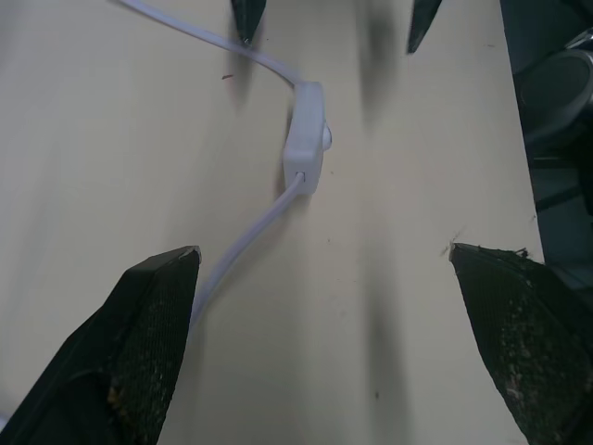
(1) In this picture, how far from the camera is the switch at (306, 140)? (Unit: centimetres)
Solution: About 15.5 cm.
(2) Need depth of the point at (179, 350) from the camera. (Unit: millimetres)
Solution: About 84 mm.
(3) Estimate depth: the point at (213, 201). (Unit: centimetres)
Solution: About 18.0 cm.
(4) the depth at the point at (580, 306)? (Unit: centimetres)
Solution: About 6.4 cm.
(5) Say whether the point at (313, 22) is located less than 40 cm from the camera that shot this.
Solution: Yes.
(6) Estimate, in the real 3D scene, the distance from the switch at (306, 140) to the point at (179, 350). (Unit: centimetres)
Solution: About 10.1 cm.
